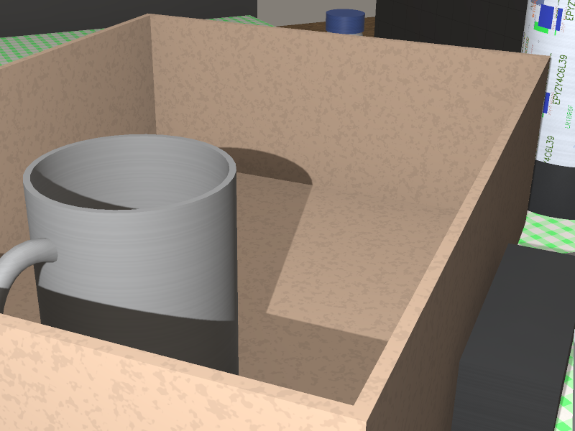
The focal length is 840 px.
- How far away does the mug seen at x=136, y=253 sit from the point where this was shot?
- around 13.1 inches
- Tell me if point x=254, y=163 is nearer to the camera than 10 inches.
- nope
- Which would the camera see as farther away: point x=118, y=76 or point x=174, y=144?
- point x=118, y=76
